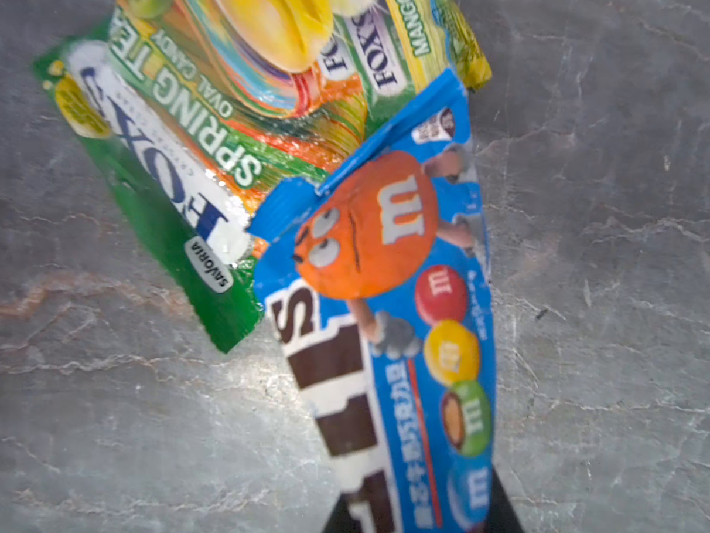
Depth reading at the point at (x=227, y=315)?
about 0.169 meters

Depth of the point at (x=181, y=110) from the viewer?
about 0.140 meters

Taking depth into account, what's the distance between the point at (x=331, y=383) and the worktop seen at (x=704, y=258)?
about 0.158 meters

